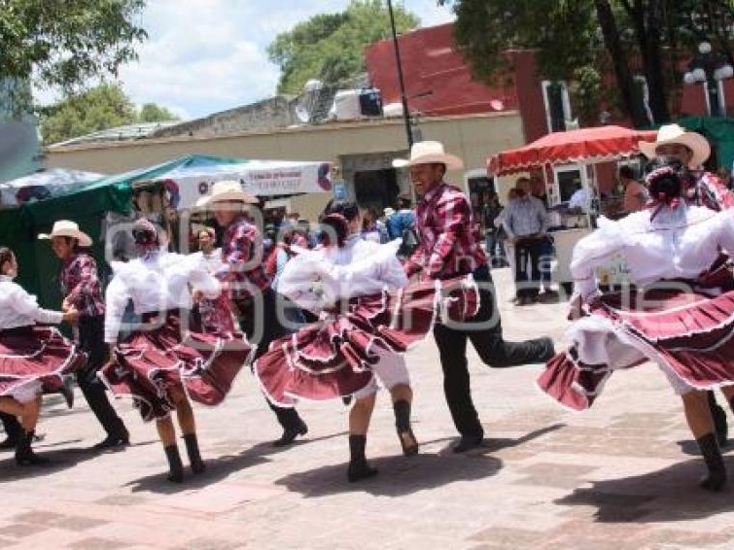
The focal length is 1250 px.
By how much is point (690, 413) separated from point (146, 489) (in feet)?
11.7

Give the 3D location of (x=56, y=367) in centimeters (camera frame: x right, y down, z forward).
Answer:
(-226, 68, 913)

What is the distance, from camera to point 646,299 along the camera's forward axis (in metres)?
5.78

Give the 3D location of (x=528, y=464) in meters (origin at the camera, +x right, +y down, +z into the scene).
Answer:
(0.88, 1.04, 6.83)

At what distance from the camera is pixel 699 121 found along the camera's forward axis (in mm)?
23825

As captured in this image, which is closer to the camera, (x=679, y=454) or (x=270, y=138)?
(x=679, y=454)

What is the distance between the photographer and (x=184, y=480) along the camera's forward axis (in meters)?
7.84

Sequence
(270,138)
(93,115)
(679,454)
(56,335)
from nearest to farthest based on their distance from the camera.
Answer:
(679,454) < (56,335) < (270,138) < (93,115)

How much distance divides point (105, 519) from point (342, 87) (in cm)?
4315

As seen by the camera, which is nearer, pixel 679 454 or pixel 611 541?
pixel 611 541

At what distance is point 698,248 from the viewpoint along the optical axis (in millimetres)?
5750

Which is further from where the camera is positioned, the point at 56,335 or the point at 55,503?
the point at 56,335

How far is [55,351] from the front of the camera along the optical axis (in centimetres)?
924

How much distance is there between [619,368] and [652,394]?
2.51 m

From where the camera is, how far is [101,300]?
9898mm

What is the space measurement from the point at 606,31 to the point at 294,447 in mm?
17609

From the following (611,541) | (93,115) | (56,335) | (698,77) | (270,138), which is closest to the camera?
(611,541)

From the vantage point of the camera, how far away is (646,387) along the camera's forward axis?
340 inches

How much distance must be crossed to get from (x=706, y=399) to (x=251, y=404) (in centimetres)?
590

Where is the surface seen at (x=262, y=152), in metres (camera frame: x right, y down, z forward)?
(-2.89, -3.41, 34.69)

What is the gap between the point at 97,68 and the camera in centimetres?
1534

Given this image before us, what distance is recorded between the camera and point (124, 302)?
7876 mm

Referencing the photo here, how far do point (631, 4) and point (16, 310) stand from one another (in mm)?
20791
